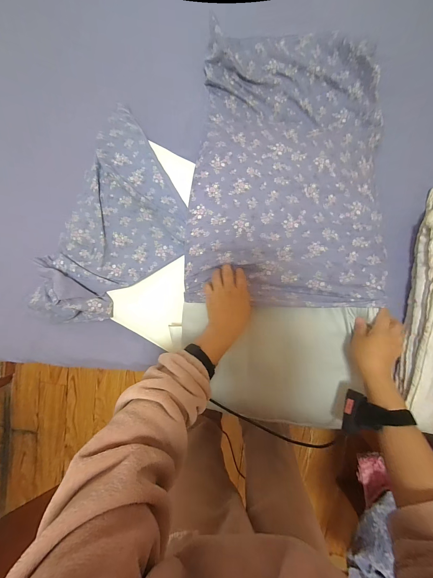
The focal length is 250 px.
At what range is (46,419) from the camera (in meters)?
1.256

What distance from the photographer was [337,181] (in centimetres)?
52.3

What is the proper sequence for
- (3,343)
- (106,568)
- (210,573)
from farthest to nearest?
(3,343) > (210,573) > (106,568)

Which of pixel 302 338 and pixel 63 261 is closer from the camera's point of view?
pixel 302 338

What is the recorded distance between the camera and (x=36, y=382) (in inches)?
48.09

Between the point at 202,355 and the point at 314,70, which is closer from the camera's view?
the point at 202,355

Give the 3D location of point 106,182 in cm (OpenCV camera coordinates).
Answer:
(-25.5, -24.7, 56.9)

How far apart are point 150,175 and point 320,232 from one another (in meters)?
0.399

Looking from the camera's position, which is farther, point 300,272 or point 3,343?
point 3,343

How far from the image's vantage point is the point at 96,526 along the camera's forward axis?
20.3cm

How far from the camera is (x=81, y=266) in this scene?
574 mm

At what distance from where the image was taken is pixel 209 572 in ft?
0.810

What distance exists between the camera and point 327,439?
3.681ft

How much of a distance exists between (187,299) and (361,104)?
618mm

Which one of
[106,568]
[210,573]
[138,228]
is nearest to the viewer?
[106,568]

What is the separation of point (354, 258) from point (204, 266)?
0.295 meters

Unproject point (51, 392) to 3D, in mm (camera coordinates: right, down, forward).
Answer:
(-829, 517, 1231)

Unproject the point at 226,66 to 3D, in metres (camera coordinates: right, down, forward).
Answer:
(0.024, -0.539, 0.594)

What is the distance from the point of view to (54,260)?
23.12 inches

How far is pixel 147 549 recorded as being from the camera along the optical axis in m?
0.211

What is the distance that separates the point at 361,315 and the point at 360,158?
35.2 cm

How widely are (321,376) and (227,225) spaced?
14.17 inches

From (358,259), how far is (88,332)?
2.284 feet
